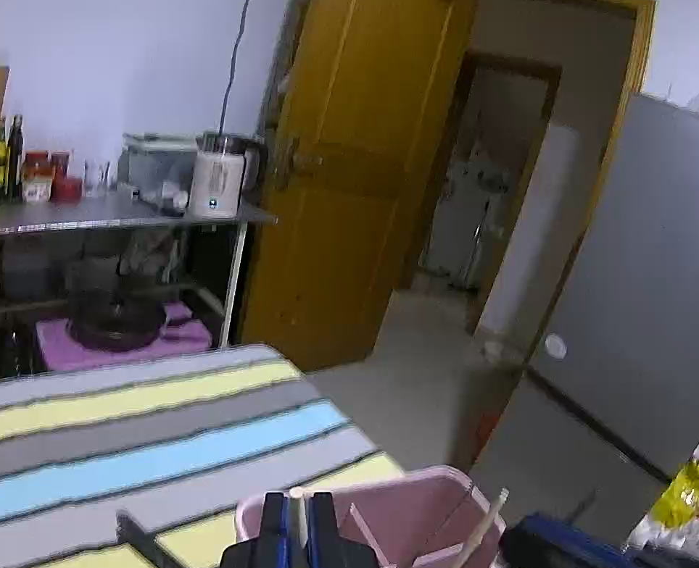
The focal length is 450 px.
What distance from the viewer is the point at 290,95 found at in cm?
134.8

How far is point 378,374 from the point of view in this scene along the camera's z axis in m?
2.12

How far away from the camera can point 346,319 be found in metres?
2.00

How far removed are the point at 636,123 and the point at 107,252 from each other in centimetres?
160.7

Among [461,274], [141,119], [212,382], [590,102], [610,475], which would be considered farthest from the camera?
[461,274]

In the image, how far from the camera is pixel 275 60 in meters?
1.62

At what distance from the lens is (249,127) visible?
167.8 cm

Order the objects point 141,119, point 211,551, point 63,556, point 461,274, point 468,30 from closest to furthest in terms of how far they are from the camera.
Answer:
point 63,556
point 211,551
point 141,119
point 468,30
point 461,274

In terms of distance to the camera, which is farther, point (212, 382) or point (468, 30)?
point (468, 30)

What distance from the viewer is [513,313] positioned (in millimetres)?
2886

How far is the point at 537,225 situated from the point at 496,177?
1316 mm

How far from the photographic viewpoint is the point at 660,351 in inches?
32.18

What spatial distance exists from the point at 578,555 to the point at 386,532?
151 mm

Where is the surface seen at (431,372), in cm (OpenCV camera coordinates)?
(44.4, 46.2, 232.7)

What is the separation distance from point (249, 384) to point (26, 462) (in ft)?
0.94

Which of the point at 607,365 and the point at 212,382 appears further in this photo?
the point at 607,365

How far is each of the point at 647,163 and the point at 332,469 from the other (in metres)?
0.95

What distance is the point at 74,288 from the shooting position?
1.27 meters

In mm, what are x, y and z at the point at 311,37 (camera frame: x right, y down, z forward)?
(-96, -818, 1293)

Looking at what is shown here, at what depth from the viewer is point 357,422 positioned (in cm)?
170.4

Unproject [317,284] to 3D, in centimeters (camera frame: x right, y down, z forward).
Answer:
(-12.6, 0.1, 176.1)

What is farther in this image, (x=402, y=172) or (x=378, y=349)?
(x=378, y=349)

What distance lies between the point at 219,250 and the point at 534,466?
120.4 cm
